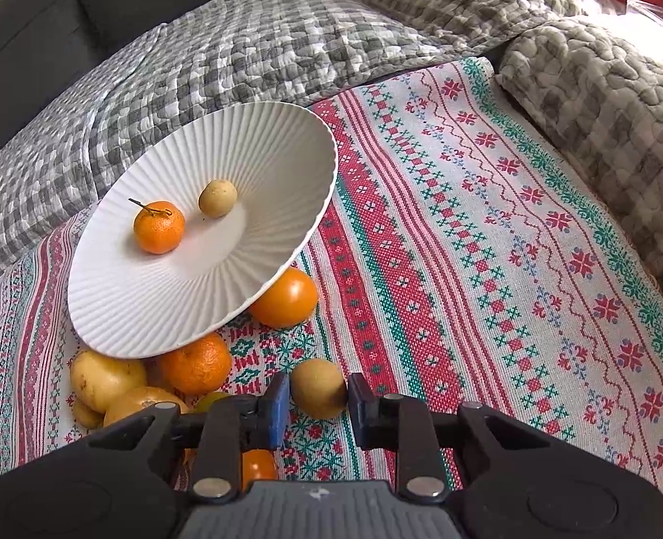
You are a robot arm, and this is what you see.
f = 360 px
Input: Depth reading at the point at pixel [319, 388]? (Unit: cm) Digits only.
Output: 13.4
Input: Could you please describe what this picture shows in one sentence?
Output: A black gripper holds a small round tan item above a patterned cloth, near a white ridged dish and several orange and yellowish fruits or vegetables, with a grey checked quilt behind.
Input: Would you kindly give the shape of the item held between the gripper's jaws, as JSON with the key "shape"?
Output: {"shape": "round"}
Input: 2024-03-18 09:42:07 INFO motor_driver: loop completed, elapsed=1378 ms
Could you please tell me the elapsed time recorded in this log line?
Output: 1378 ms
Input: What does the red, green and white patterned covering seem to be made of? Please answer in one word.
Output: Fabric
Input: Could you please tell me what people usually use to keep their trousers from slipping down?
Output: A belt
